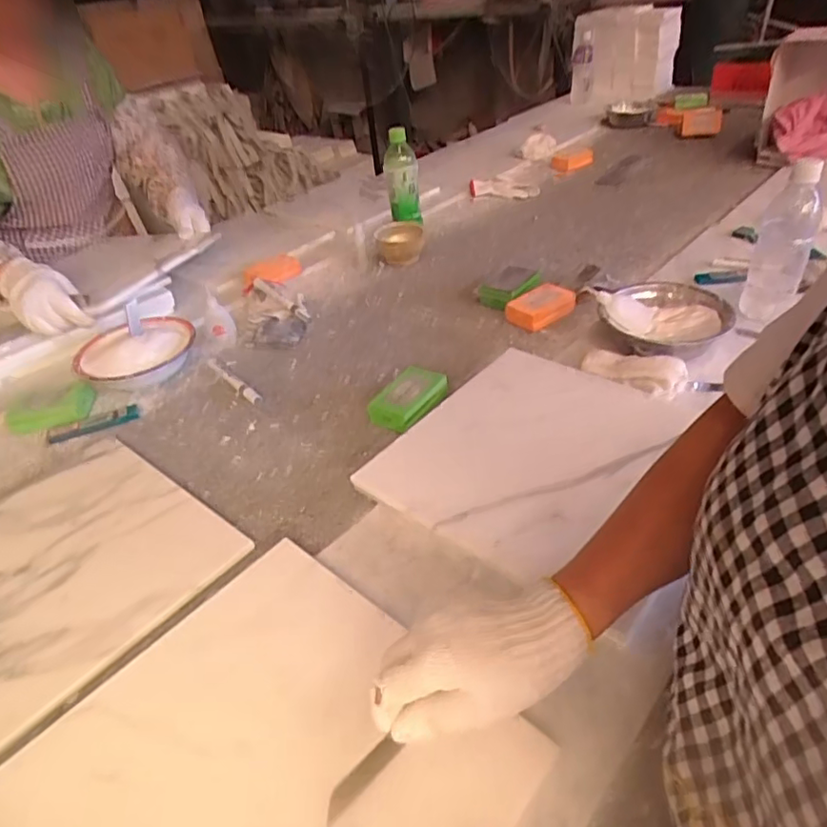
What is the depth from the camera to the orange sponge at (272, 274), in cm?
106.6
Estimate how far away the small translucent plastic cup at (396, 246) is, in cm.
111.5
